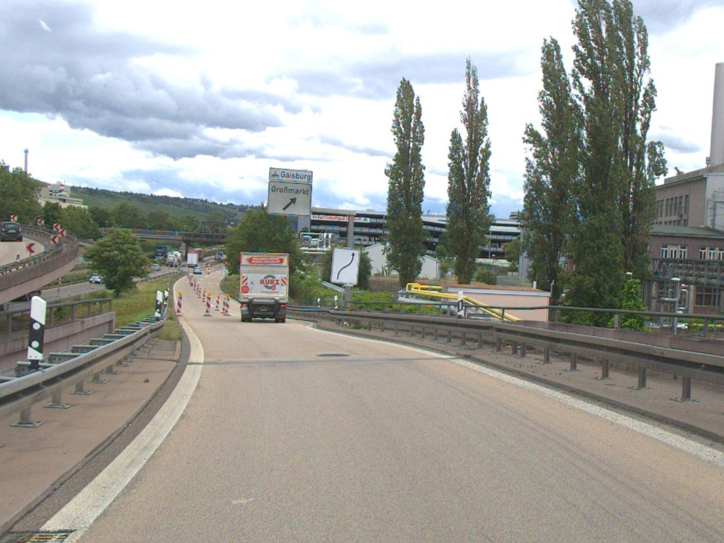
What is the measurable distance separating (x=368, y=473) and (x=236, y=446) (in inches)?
74.9

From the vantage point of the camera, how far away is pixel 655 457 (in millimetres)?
7522

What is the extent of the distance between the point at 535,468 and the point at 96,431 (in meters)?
4.41

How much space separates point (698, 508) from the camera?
5804 millimetres

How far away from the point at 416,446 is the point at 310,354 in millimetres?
11270

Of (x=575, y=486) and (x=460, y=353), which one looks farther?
(x=460, y=353)

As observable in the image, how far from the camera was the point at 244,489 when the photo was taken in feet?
21.7

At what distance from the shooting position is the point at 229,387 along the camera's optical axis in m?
13.3

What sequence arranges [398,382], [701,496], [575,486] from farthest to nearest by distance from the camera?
[398,382] > [575,486] > [701,496]

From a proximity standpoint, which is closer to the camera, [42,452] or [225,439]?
[42,452]

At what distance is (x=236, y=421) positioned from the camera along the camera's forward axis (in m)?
9.96

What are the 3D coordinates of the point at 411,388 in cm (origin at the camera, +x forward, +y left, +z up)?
(1311, -75, -170)

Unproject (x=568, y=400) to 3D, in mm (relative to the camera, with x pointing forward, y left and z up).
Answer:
(11375, -2764, -1641)

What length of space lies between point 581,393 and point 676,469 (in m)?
5.06

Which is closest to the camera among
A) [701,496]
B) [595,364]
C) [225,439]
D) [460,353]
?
[701,496]

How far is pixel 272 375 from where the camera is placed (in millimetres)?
15019

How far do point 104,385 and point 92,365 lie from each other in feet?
7.22

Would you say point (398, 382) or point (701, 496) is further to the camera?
point (398, 382)

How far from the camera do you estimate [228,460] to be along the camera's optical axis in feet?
25.3

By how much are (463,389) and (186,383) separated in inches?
174

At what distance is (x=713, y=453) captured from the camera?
7689mm

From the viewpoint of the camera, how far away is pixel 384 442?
8.54 m

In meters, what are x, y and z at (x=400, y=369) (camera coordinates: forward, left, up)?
(15.89, -0.71, -1.73)
